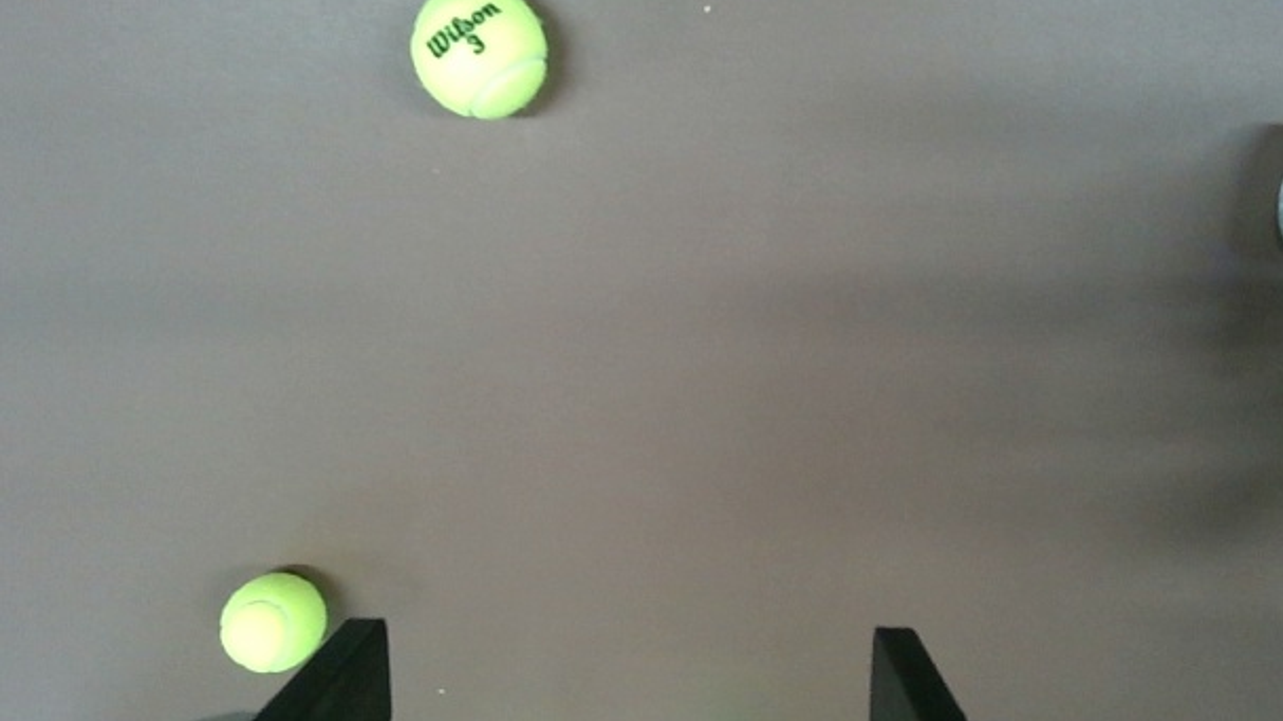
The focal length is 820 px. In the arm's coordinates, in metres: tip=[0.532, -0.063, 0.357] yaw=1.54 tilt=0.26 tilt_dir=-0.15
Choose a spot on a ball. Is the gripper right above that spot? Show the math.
Ball: pixel (476, 45)
Where the gripper would land: (681, 266)
Error right in the picture ≈ -0.095 m
Error up in the picture ≈ 0.127 m
Picture right, in the arm's axes = (cos(yaw), sin(yaw)) = (cos(1.54), sin(1.54)) = (0.031, 1.000)
Picture up, in the arm's axes = (-sin(yaw), cos(yaw)) = (-1.000, 0.031)
Move = error right · picture right + error up · picture up = -0.095 · (0.031, 1.000) + 0.127 · (-1.000, 0.031) = (-0.130, -0.091) m
Goal = tip + move = (0.532, -0.063) + (-0.130, -0.091) = (0.402, -0.154) m
Length of the move = √((-0.130)² + (-0.091)²) = 0.159 m
Lined up (within 0.02 m)? 0.159 ≥ 0.02, so no
